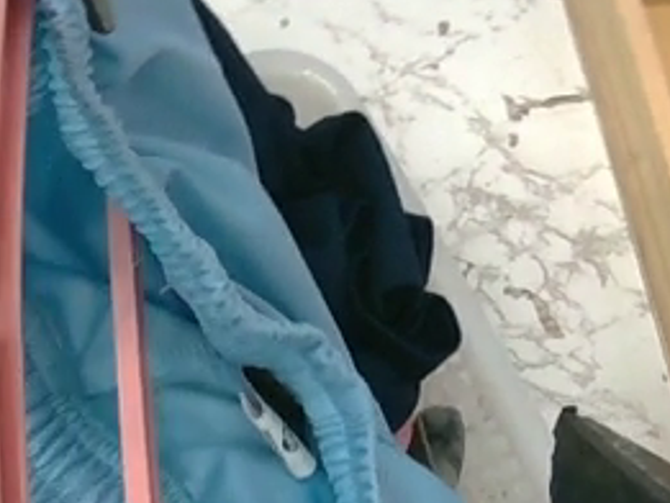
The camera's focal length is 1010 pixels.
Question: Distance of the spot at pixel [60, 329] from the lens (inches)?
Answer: That's 11.9 inches.

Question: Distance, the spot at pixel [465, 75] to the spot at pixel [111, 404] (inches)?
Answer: I get 14.2 inches.

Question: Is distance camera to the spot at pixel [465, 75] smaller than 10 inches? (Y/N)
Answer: N.

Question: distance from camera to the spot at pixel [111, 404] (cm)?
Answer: 29.4 centimeters.

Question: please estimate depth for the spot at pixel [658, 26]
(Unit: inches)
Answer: 24.5 inches or so.

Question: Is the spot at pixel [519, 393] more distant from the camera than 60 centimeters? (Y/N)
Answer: N.

